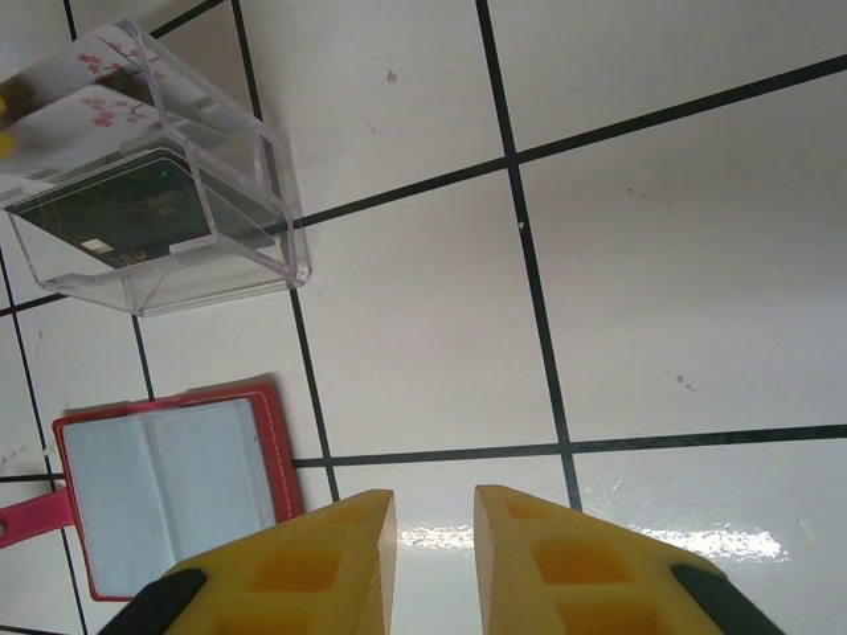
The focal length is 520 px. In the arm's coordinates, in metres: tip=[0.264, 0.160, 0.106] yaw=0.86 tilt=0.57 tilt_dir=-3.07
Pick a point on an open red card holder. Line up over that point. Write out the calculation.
Open red card holder: at (172, 484)
Where the gripper would land: (548, 403)
Error right in the picture ~ -0.175 m
Error up in the picture ~ -0.050 m
Picture right, in the arm's axes = (cos(yaw), sin(yaw)) = (cos(0.86), sin(0.86)) = (0.652, 0.758)
Picture up, in the arm's axes = (-sin(yaw), cos(yaw)) = (-0.758, 0.652)
Move = error right * picture right + error up * picture up = -0.175 * (0.652, 0.758) + (-0.050) * (-0.758, 0.652) = (-0.076, -0.165) m
Goal = tip + move = (0.264, 0.160) + (-0.076, -0.165) = (0.188, -0.005) m
Length of the move = sqrt((-0.076)**2 + (-0.165)**2) = 0.182 m
Lined up already (within 0.02 m)? 0.182 >= 0.02, so no
